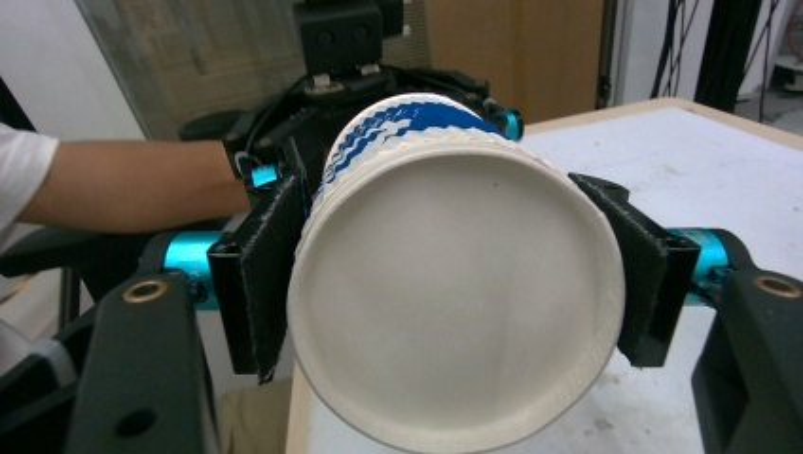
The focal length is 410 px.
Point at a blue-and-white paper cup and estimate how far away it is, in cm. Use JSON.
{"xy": [455, 297], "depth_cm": 7.4}
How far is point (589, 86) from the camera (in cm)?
187.6
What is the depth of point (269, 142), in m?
0.17
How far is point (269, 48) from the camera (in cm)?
196.9
